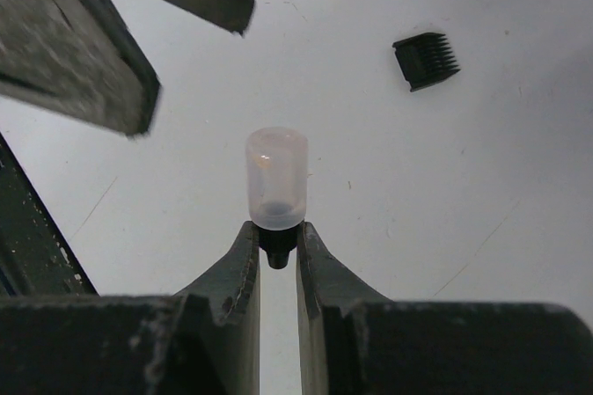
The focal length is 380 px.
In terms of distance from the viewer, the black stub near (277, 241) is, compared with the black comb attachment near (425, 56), closer.
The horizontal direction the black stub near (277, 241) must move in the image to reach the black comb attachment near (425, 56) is right.
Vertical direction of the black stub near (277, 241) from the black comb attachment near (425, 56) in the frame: down
